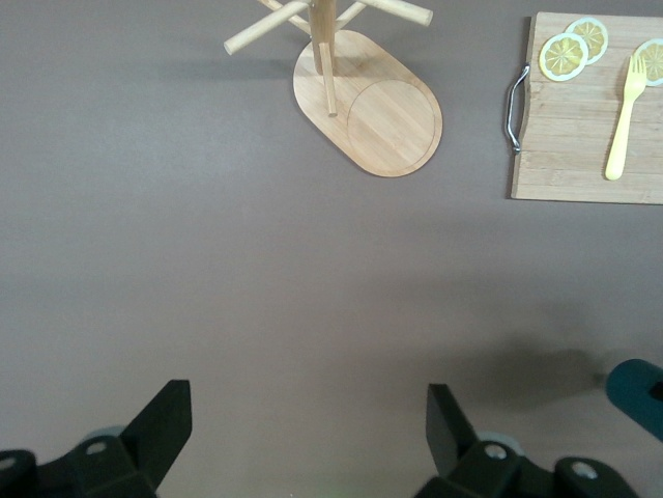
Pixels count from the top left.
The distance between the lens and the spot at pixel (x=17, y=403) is 24 in.
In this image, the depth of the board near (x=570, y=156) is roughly 22 in.
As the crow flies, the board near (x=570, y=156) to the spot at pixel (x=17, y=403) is 35 in.
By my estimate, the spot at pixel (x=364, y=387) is 24 in from the camera.
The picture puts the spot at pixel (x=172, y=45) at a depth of 21 in.
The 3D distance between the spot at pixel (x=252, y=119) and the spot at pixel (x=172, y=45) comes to 5 in.
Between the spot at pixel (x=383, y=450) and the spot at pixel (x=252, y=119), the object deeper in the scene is the spot at pixel (x=383, y=450).
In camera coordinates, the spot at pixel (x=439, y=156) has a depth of 22 in.
